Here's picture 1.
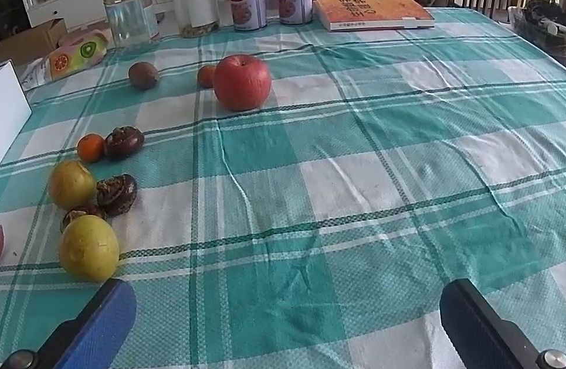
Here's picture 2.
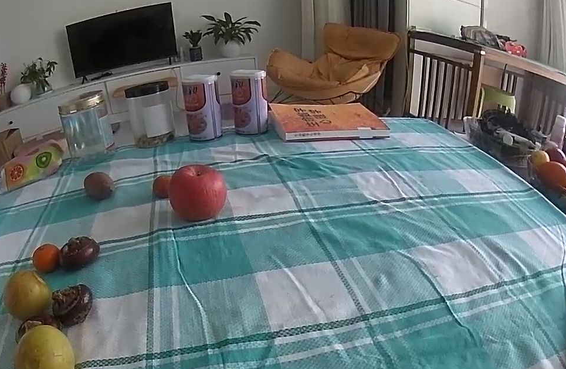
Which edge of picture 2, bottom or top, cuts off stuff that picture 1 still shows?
bottom
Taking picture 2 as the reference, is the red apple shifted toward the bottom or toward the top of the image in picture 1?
toward the top
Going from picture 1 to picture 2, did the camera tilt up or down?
up
